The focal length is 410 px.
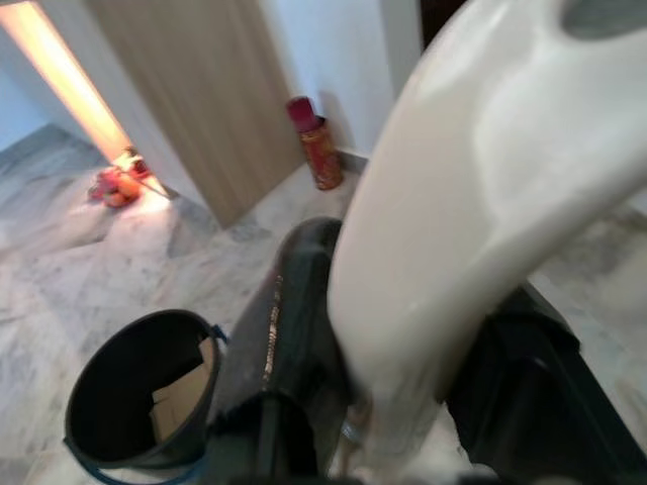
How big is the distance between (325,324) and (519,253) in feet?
0.11

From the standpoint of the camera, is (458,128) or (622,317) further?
(622,317)

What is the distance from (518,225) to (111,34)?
1.09 metres

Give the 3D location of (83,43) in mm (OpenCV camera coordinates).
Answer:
(-613, -490, 1044)

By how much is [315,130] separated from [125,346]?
0.75 m

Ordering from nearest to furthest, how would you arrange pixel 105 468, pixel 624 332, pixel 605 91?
pixel 605 91 < pixel 105 468 < pixel 624 332

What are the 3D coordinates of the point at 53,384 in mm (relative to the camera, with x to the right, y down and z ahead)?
(-718, 395, 1083)

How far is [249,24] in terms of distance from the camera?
114.2 centimetres

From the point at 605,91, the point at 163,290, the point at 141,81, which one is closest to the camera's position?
the point at 605,91

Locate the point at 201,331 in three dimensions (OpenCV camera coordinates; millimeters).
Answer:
(-236, 186, 790)

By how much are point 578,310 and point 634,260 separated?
0.18 m

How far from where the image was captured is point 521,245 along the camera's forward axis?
6.3cm

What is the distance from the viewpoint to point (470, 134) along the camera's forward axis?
0.07m

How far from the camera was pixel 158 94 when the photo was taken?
1031mm

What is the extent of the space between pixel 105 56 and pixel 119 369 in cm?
72.7

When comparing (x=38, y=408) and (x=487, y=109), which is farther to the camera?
(x=38, y=408)

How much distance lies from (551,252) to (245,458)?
58 mm

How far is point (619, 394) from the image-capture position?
77.8 centimetres

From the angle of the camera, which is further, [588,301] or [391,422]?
[588,301]

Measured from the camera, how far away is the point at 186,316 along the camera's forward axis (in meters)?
0.79

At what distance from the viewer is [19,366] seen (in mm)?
1166

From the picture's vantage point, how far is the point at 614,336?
0.83 m

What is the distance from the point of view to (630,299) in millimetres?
852
